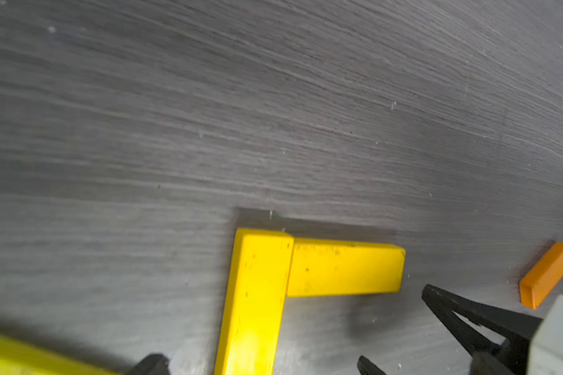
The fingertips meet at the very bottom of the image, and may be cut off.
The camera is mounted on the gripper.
lateral gap from the gripper to the yellow L-pair at column 282, row 267 (millimetres): 15 left
L/R of the long yellow block at column 332, row 267 w.r.t. gripper: right
the long yellow block at column 332, row 267 forward offset from the fingertips along the gripper's pointing direction (millimetres): 88
